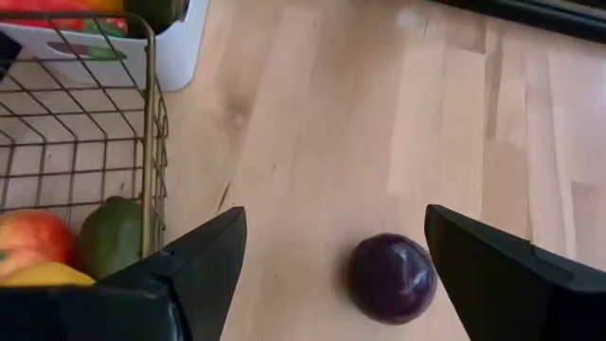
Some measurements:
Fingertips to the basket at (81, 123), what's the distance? The basket at (81, 123) sits 0.279 meters from the gripper's fingertips.
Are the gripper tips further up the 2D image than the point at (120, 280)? Yes.
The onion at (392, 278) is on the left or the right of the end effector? The side of the gripper that the onion at (392, 278) is on is the right.
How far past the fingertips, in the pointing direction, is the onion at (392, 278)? The approach-axis offset between the TCP and the onion at (392, 278) is 0.081 meters.
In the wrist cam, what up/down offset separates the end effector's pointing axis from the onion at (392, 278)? In end-effector coordinates, the vertical delta from the gripper's pointing axis to the onion at (392, 278) is 0.090 meters down.
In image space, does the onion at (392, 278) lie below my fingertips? Yes.
